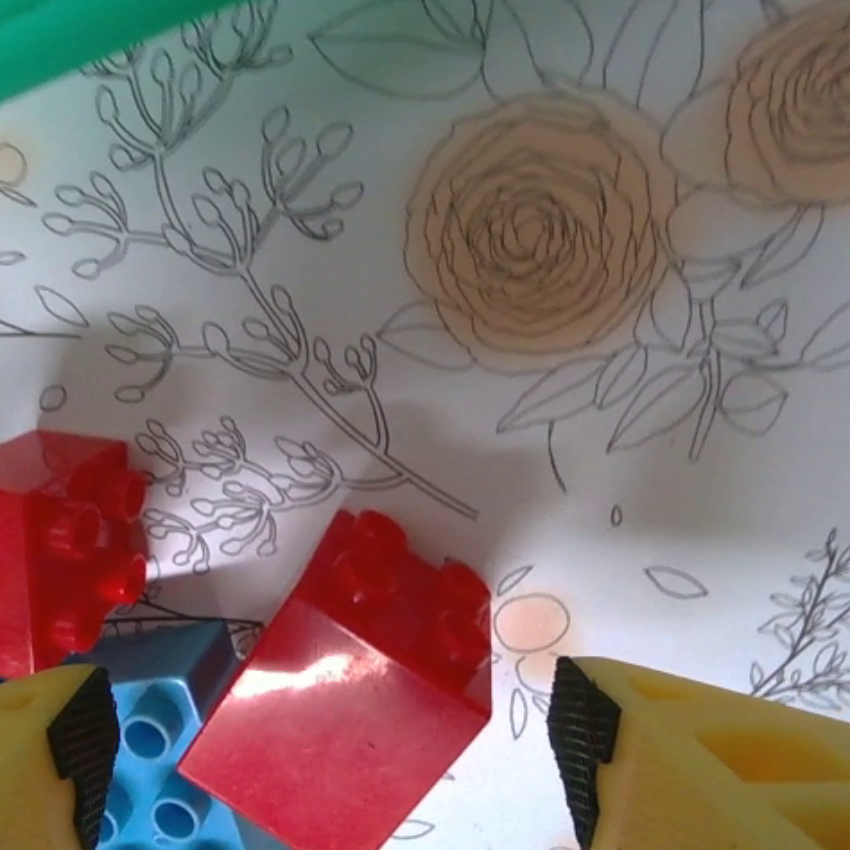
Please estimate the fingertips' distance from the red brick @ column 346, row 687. 0.1 inches
